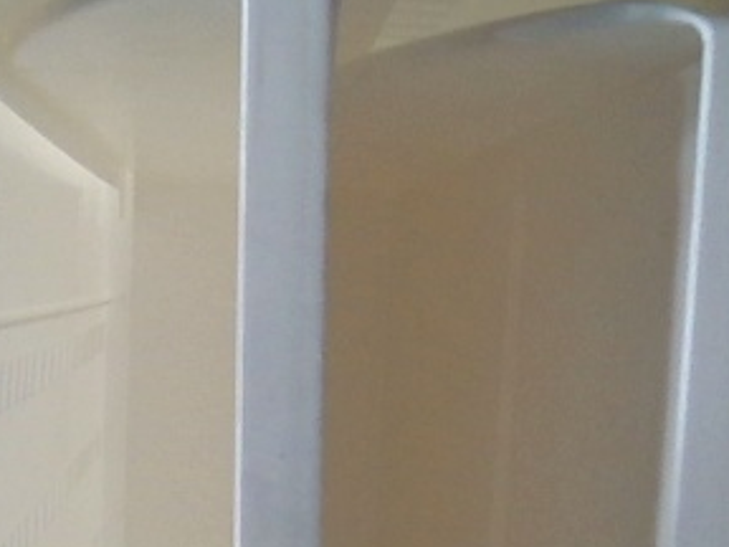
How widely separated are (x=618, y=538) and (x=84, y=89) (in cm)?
16.0

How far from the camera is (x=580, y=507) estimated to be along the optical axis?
188mm

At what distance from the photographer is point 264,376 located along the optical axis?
0.435ft

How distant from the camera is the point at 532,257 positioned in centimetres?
20.5

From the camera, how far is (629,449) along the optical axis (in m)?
0.17

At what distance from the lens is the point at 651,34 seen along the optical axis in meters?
0.15

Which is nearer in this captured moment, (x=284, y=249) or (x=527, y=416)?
(x=284, y=249)

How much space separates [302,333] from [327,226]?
0.048 feet

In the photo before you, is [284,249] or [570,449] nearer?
[284,249]

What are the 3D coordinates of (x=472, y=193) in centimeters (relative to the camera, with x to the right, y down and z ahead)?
(2.9, -2.1, 26.7)

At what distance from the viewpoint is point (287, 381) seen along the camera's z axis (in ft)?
0.43

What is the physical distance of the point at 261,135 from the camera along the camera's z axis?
0.13 m

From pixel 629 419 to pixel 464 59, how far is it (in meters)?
0.07

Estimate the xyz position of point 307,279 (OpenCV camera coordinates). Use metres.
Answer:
(-0.008, 0.001, 0.133)

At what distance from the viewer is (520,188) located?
0.23m

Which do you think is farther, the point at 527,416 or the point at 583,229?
the point at 527,416

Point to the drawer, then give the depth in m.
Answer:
(282, 284), 0.133 m
